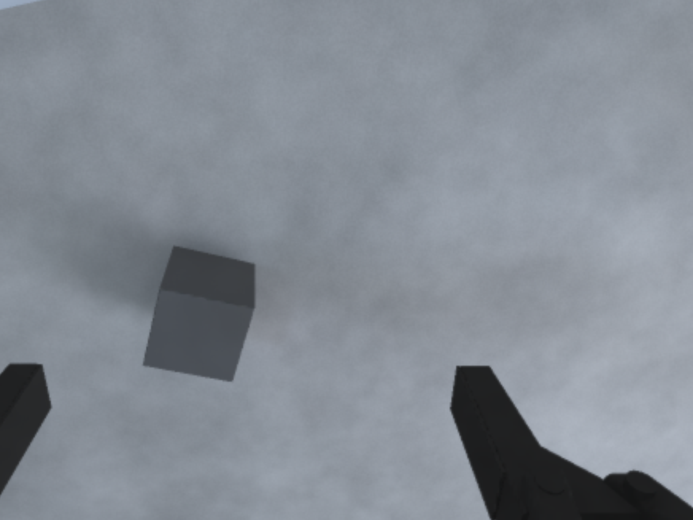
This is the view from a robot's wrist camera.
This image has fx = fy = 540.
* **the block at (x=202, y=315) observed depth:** 19.7 cm
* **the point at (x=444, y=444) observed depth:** 29.4 cm
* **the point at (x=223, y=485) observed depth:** 28.7 cm
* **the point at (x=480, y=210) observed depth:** 23.3 cm
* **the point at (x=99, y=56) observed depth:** 18.1 cm
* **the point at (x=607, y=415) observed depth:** 30.0 cm
